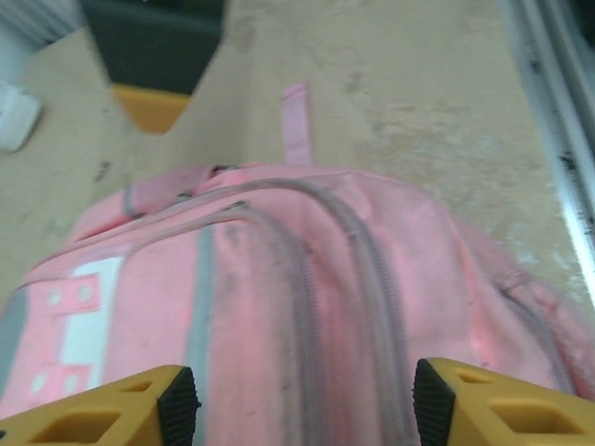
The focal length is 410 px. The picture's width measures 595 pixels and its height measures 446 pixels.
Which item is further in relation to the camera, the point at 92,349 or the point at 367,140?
the point at 367,140

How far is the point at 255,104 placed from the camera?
1.336 feet

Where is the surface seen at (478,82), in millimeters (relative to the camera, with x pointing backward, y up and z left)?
(-307, 105, -135)

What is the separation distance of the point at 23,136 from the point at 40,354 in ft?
1.425

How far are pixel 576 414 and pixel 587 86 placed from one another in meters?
0.280

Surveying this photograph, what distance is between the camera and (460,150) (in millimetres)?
292

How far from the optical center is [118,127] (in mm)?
503

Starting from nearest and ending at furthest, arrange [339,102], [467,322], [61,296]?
1. [467,322]
2. [61,296]
3. [339,102]

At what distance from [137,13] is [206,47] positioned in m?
0.029

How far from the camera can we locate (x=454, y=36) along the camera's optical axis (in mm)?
333

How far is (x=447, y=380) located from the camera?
0.252 ft

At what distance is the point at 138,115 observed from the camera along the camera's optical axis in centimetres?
20.1

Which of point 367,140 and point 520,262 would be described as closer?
point 520,262

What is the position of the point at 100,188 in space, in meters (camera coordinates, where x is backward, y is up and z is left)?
(-0.470, 0.040, 0.226)

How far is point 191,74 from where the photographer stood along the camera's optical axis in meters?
0.187

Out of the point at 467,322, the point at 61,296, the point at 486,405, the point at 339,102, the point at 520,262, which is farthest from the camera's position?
the point at 339,102

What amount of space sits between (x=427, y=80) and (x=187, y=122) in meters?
0.253

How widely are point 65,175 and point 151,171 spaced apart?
0.508ft

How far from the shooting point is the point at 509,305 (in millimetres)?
156

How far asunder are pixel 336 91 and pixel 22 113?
48.2cm

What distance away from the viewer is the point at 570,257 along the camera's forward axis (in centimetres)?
23.5

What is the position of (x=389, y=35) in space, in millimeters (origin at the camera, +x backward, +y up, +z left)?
(-365, 166, -82)

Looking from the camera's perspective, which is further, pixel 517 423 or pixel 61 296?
pixel 61 296
